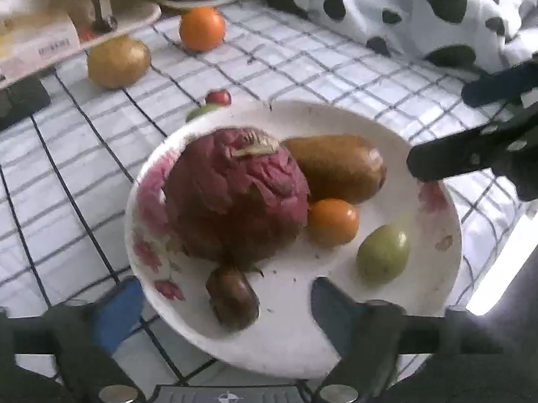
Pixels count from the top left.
Sweeping the small dark-brown oval fruit located at <231, 297> away from the green oval fruit located at <384, 253> means moving it which way in the image, left or right?
left
If the robot visits the brown pear first and then the big crimson leafy-skinned fruit located at <235, 195>, which way does it travel between them, left or right?
left
Which edge of the image, right or left, should be trimmed inward to remove the green oval fruit located at <384, 253> while keeping the small dark-brown oval fruit located at <231, 297>?
right
In top-left-origin pixel coordinates, is the y of the small dark-brown oval fruit located at <231, 297> minus the y of the brown pear negative or positive?
positive
Rotating the image by a half turn, which half holds the white floral-rimmed plate located at <426, 291>, right or left?
left
